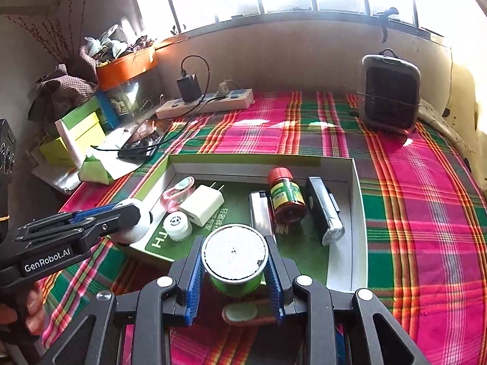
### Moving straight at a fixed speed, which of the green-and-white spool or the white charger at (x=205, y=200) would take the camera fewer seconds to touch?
the green-and-white spool

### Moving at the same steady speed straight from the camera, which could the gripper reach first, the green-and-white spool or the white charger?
the green-and-white spool

